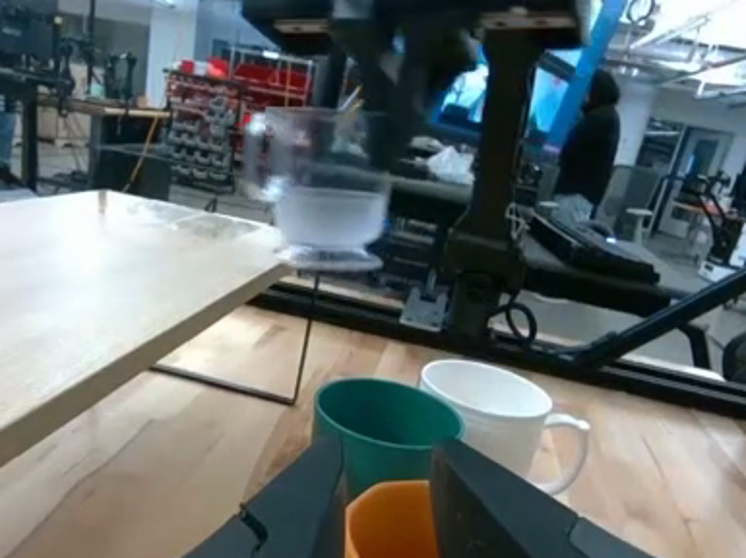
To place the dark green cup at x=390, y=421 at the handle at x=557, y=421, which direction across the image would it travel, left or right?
right

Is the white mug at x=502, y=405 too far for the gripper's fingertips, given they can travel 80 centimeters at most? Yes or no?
no

